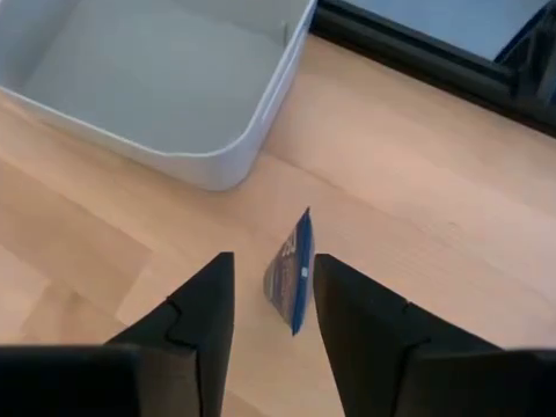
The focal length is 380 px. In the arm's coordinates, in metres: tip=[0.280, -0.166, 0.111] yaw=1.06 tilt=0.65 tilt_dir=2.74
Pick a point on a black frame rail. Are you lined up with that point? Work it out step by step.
Black frame rail: at (430, 58)
Spot straight below the gripper: (276, 294)
Offset right in the image ≈ 0.103 m
Offset up in the image ≈ 0.151 m
Image right, in the arm's axes = (cos(yaw), sin(yaw)) = (cos(1.06), sin(1.06)) = (0.489, 0.872)
Image up, in the arm's axes = (-sin(yaw), cos(yaw)) = (-0.872, 0.489)
Move = offset right × image right + offset up × image up = 0.103 × (0.489, 0.872) + 0.151 × (-0.872, 0.489) = (-0.081, 0.164) m
Target = tip + move = (0.280, -0.166) + (-0.081, 0.164) = (0.199, -0.002) m
Distance to move = √((-0.081)² + 0.164²) = 0.183 m
Lined up (within 0.02 m)? 0.183 ≥ 0.02, so no
